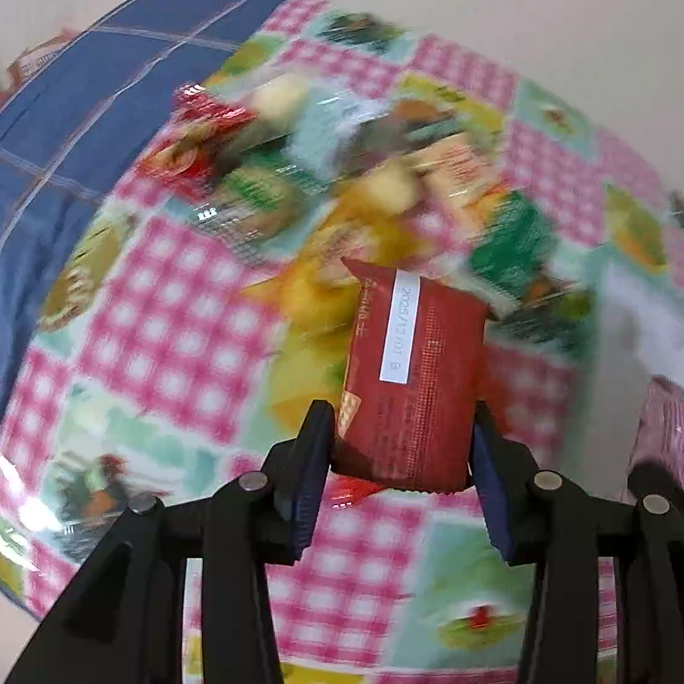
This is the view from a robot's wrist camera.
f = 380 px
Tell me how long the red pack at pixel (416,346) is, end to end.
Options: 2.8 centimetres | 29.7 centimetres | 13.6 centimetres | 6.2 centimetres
6.2 centimetres
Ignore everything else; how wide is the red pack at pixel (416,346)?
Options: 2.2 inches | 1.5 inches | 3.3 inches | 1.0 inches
1.5 inches
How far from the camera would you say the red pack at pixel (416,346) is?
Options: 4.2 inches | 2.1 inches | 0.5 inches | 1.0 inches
4.2 inches
